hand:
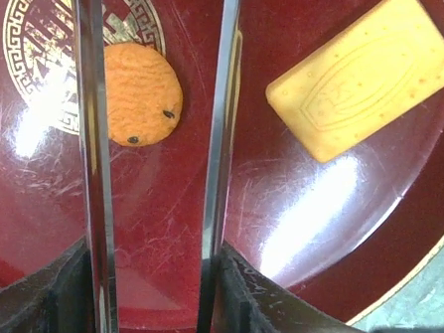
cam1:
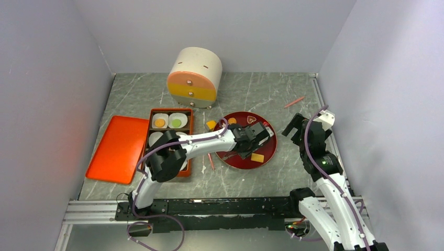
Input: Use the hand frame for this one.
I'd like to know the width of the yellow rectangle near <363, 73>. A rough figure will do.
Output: 0.04 metres
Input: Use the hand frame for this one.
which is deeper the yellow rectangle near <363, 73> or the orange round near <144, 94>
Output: the orange round
